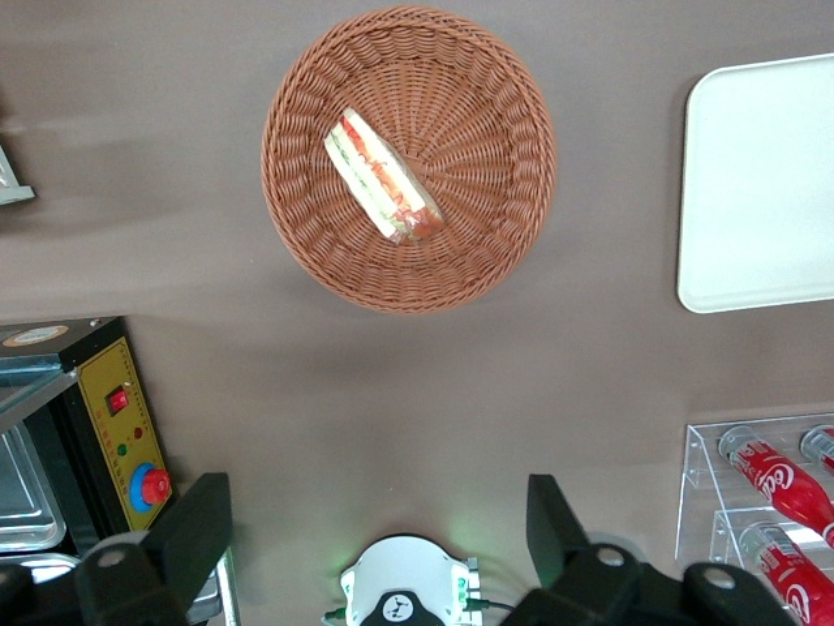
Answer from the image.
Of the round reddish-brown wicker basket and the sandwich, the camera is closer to the sandwich.
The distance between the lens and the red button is fifty-nine centimetres.
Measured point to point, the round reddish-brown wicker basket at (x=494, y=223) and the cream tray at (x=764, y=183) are thirty centimetres apart.
